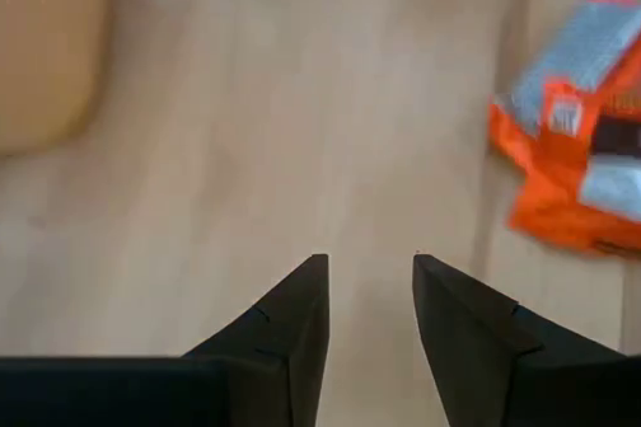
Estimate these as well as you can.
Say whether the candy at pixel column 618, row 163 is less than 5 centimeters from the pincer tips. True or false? False.
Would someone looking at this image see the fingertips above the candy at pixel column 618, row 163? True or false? False.
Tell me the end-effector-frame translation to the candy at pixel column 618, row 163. 7.3 centimeters to the right, then 2.6 centimeters up, then 2.1 centimeters forward.
